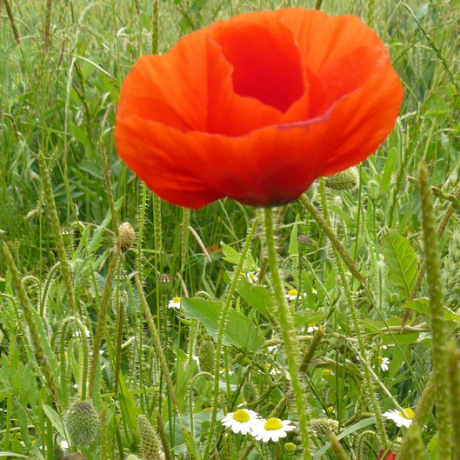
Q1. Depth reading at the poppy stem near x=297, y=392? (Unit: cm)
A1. 36.2

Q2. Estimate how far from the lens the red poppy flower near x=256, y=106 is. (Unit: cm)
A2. 37.1

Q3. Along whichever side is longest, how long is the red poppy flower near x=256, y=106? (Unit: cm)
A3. 9.2

